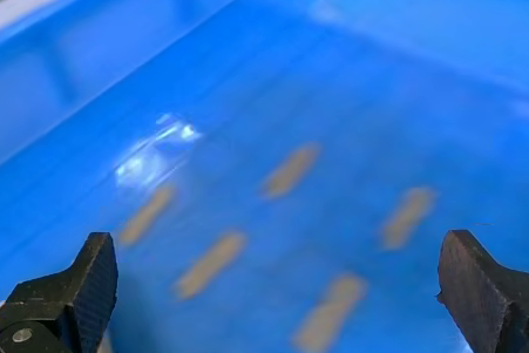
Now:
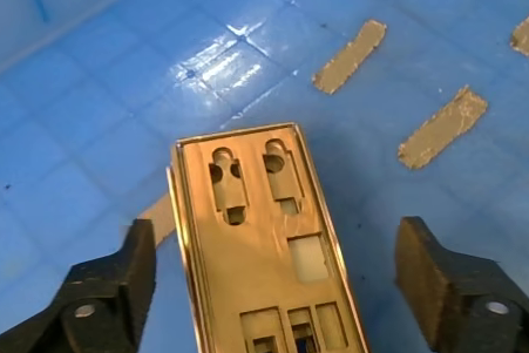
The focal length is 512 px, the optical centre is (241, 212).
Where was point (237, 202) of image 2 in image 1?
hidden
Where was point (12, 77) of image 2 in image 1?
out of view
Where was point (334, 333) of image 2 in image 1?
out of view
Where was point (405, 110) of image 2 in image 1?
[183, 253]
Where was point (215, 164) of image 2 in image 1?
hidden
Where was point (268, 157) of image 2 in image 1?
hidden
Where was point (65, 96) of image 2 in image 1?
out of view
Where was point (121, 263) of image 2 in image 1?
on the gripper
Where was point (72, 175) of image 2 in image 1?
out of view
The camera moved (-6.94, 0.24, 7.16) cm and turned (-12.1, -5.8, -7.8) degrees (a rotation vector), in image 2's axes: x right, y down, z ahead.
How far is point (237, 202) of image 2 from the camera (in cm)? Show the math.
Match in image 1: hidden, so can't triangulate
Estimated depth ≈ 17.4 cm
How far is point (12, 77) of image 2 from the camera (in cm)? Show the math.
Match in image 1: out of view, so can't triangulate
Estimated depth ≈ 23.2 cm
